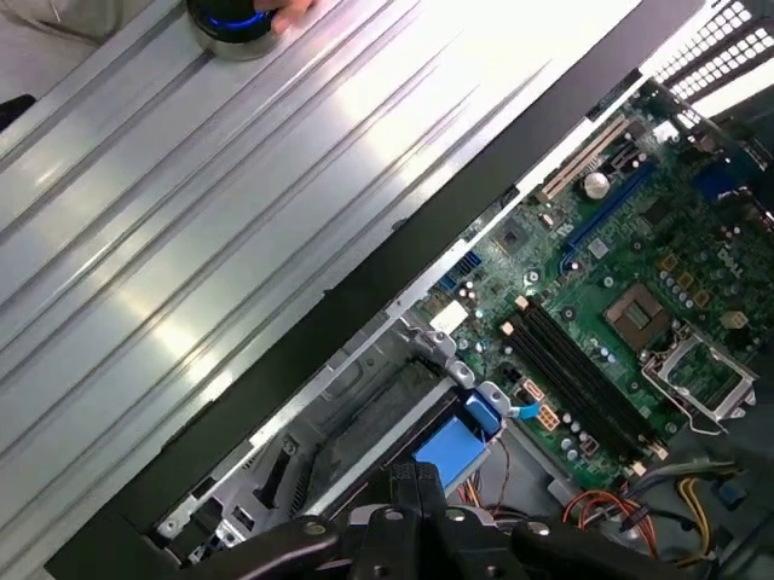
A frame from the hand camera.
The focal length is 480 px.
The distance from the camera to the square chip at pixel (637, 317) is 358 millimeters.
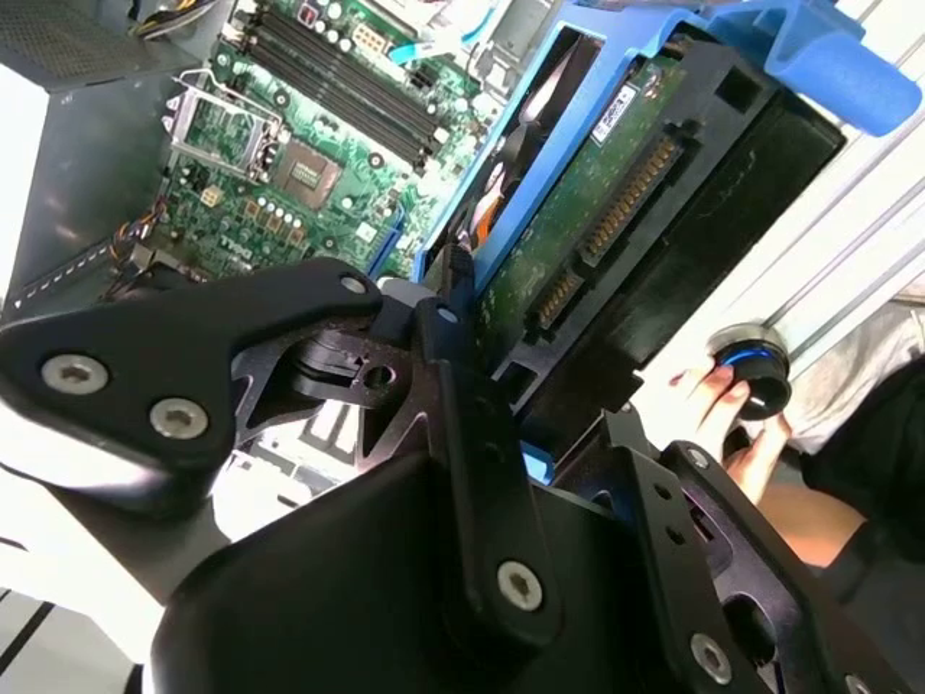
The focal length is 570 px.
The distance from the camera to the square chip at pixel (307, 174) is 412 millimeters.
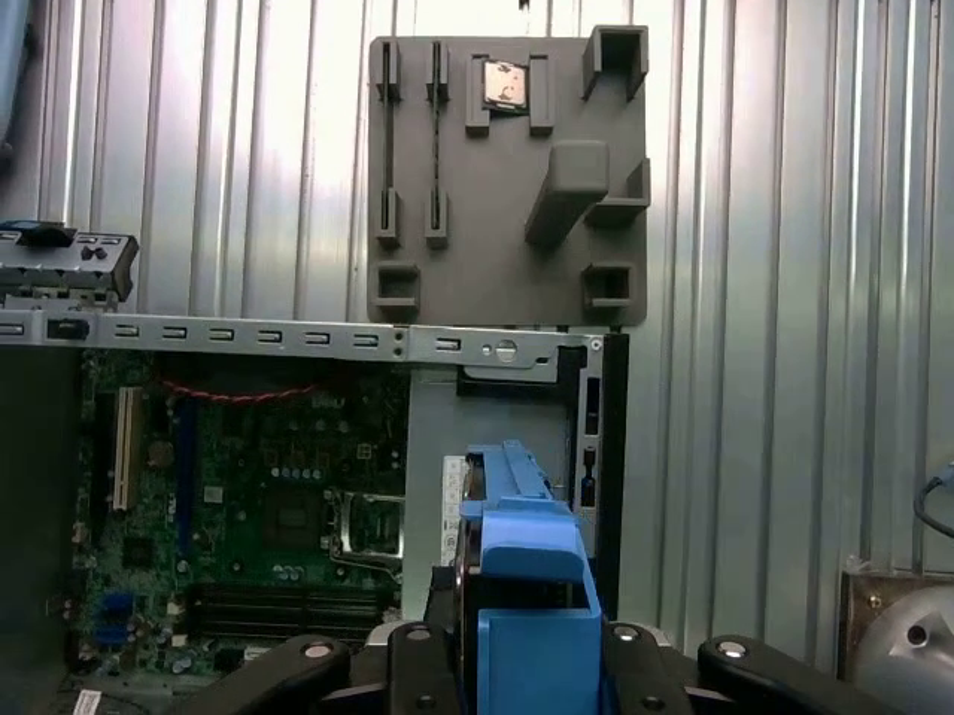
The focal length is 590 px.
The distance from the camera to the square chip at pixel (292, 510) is 421 millimeters.
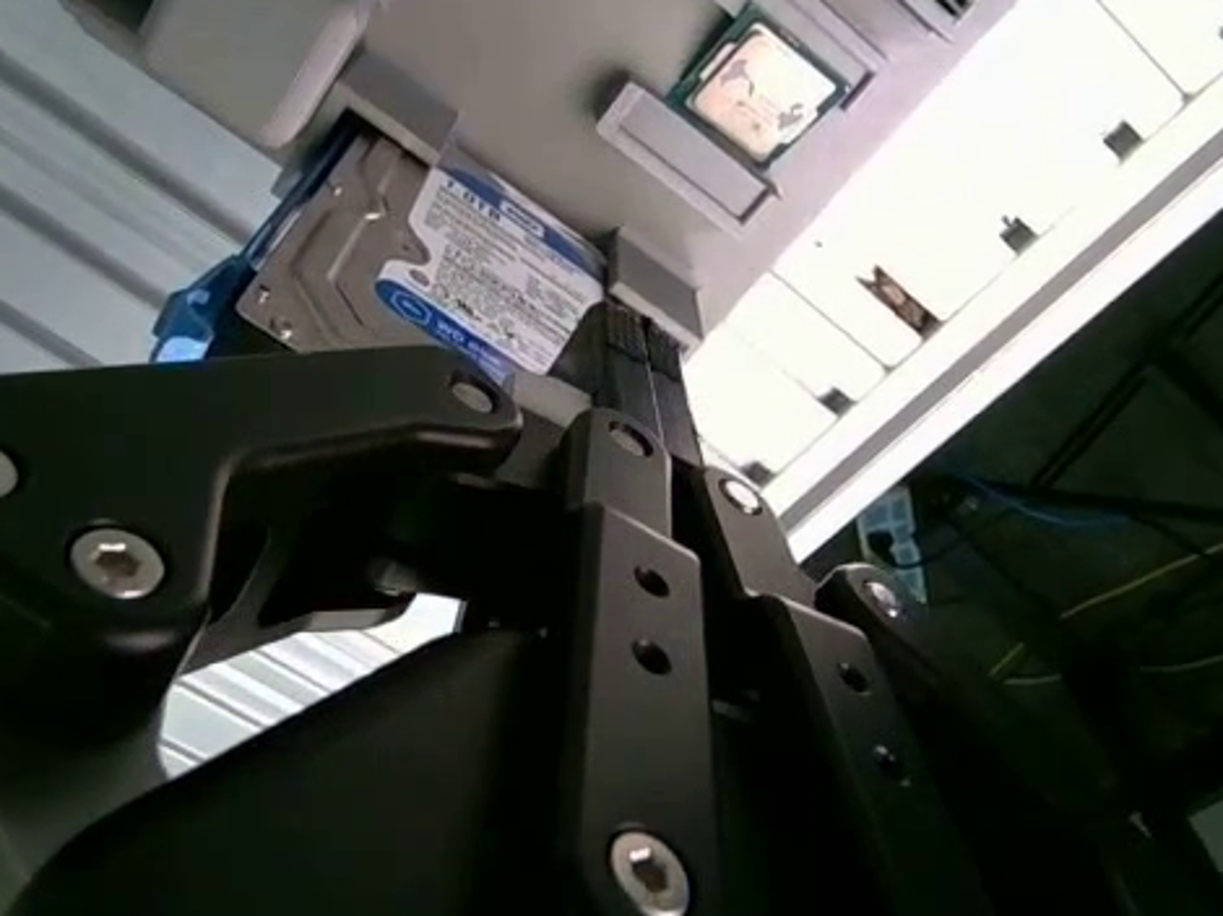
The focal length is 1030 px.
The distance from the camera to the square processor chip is 294 millimeters.
